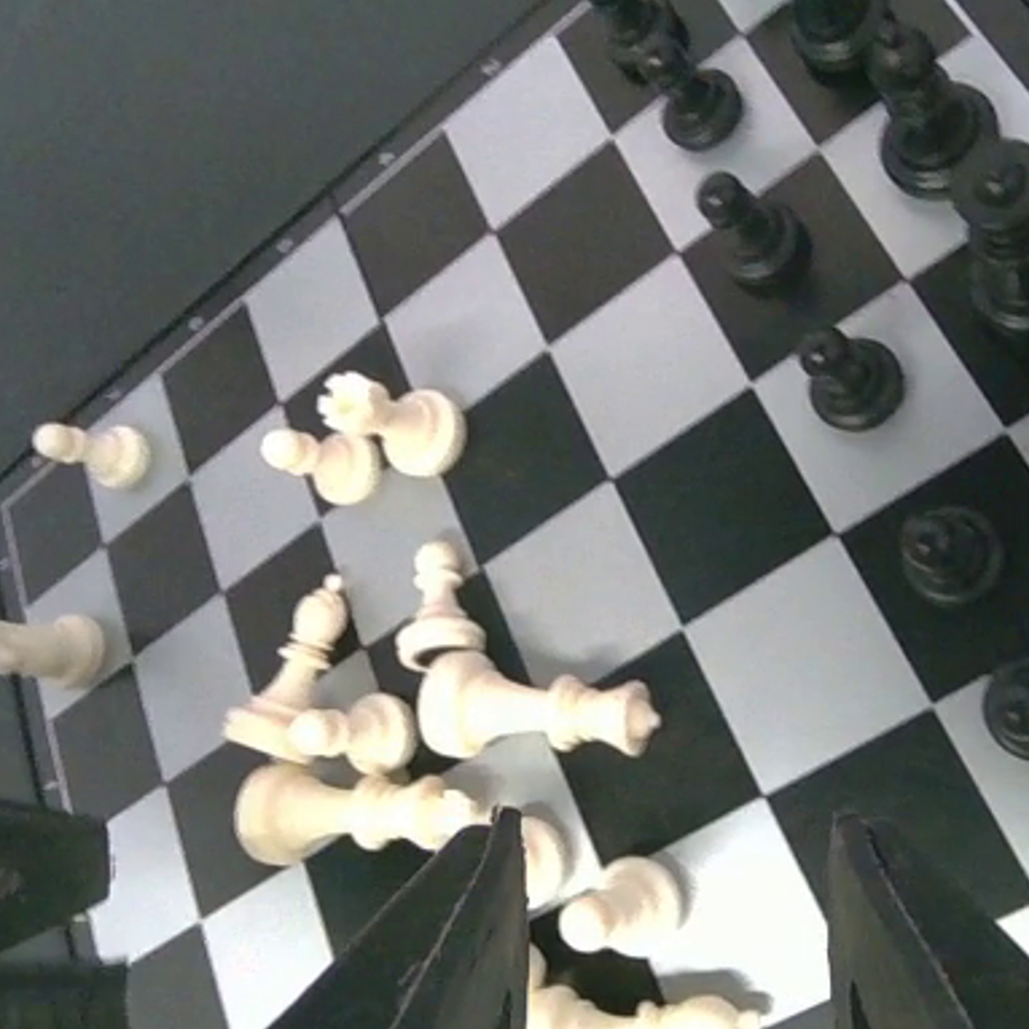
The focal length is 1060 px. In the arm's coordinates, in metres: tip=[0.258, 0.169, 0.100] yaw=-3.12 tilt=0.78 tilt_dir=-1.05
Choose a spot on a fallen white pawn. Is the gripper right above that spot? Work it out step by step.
Fallen white pawn: pixel (632, 896)
Where the gripper would land: (885, 823)
Gap right in the picture ≈ -0.039 m
Gap up in the picture ≈ -0.012 m
Picture right, in the arm's axes = (cos(yaw), sin(yaw)) = (cos(-3.12), sin(-3.12)) = (-1.000, -0.022)
Picture up, in the arm's axes = (-sin(yaw), cos(yaw)) = (0.022, -1.000)
Move = gap right × picture right + gap up × picture up = -0.039 × (-1.000, -0.022) + (-0.012) × (0.022, -1.000) = (0.039, 0.013) m
Goal = tip + move = (0.258, 0.169) + (0.039, 0.013) = (0.297, 0.182) m
Length of the move = √(0.039² + 0.013²) = 0.041 m
Lined up (within 0.02 m)? 0.041 ≥ 0.02, so no
